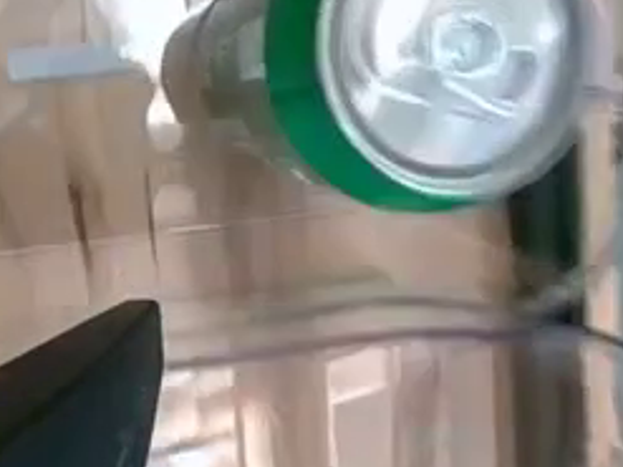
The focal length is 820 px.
<question>What's the camera's distance to pixel column 467, row 215, in centimeters?</question>
<answer>28.5 centimeters</answer>
<question>Given 60 centimeters, is pixel column 384, row 276 nearer the camera than that? (yes/no)</question>
<answer>yes</answer>
<question>what depth is pixel column 548, row 193 at
In centimeters, please.</question>
<answer>28.0 centimeters</answer>
<question>how far away is pixel column 351, row 228 from the camera in this shot
In centimeters, please.</question>
<answer>27.5 centimeters</answer>
<question>Work out how far pixel column 432, row 220 is from the camera's viewpoint. In centimeters, please.</question>
<answer>28.2 centimeters</answer>
